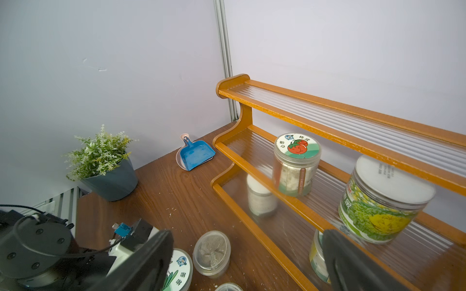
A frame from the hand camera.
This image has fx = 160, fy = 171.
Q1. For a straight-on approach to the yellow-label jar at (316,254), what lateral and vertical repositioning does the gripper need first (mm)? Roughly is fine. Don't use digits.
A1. right one hundred forty-four millimetres, then down two hundred twenty-four millimetres

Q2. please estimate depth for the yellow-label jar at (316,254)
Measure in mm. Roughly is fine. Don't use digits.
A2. three hundred twelve millimetres

